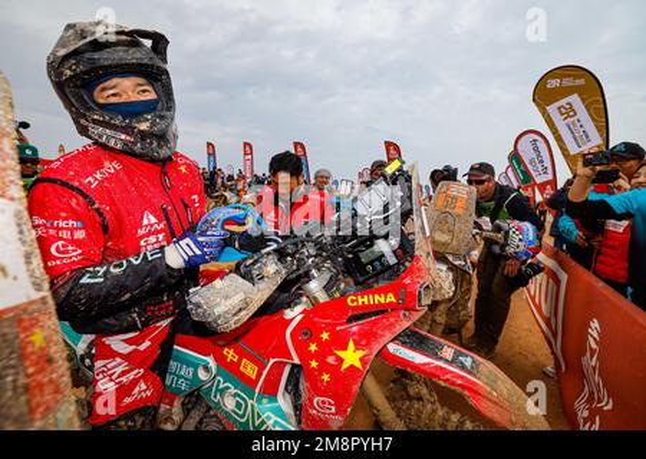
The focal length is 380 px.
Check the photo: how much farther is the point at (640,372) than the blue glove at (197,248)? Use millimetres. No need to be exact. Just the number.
248
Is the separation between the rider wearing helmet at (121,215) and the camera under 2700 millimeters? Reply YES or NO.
YES
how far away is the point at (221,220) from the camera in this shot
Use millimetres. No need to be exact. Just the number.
1067
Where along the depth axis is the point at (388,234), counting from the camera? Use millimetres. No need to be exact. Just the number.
1174
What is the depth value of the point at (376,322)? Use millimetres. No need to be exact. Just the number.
1096
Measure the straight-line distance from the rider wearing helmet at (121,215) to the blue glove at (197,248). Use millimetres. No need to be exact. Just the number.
293
